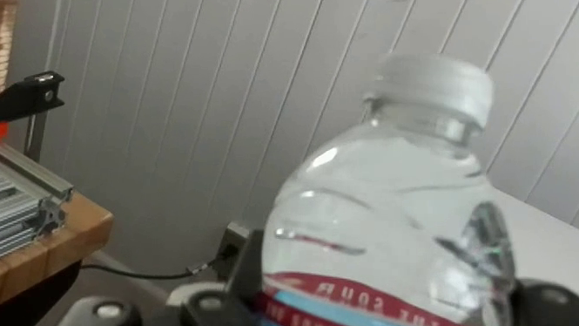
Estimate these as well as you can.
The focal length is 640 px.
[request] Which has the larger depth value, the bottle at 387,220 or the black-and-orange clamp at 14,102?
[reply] the black-and-orange clamp
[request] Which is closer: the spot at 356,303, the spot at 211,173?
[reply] the spot at 356,303
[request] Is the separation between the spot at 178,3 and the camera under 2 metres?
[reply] yes
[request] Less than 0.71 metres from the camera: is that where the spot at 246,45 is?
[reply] no
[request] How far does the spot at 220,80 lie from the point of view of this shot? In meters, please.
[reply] 1.385 metres
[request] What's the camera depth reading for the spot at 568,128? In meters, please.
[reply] 1.055 metres
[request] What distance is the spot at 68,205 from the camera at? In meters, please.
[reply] 0.505 metres
